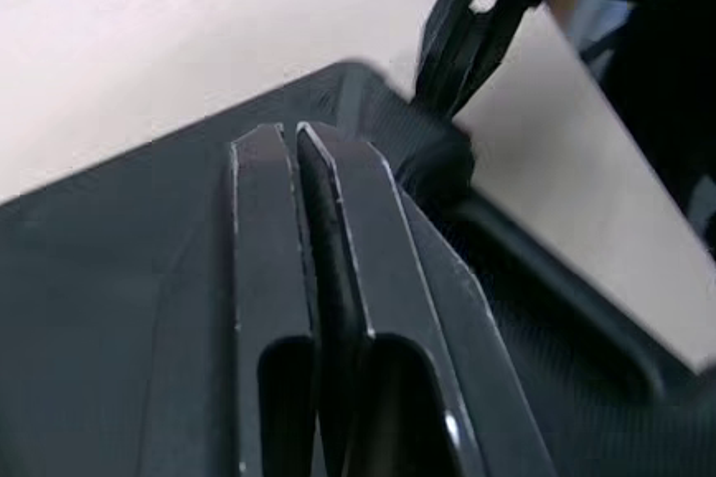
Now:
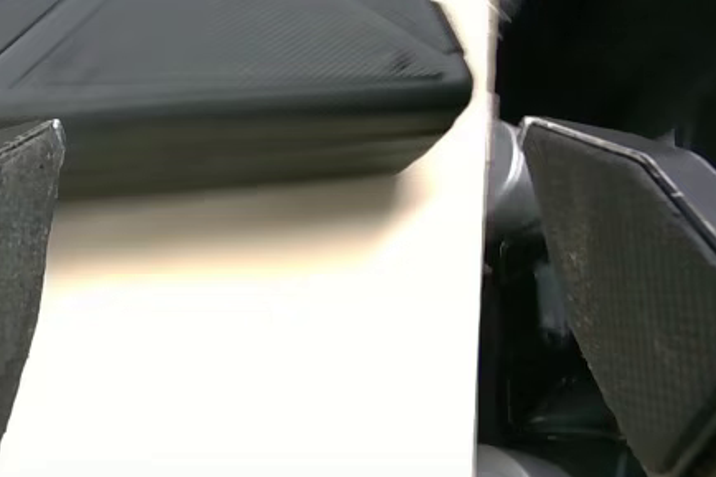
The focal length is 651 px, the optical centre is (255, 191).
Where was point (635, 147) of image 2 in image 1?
on the gripper
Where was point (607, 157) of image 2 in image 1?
on the gripper
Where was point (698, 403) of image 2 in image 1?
on the gripper
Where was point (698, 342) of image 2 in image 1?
on the gripper
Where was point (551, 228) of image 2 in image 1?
on the gripper
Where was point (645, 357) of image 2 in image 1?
on the gripper
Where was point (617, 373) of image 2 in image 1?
on the gripper
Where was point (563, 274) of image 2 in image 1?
on the gripper
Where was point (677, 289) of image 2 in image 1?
on the gripper
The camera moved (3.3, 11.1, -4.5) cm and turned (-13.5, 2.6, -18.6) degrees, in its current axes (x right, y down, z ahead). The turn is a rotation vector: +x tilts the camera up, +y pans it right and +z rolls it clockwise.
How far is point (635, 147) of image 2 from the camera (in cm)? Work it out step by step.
Match in image 1: it moves with the camera, so can't triangulate
Estimated depth ≈ 7.6 cm
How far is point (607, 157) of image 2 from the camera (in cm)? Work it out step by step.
Match in image 1: it moves with the camera, so can't triangulate
Estimated depth ≈ 7.8 cm
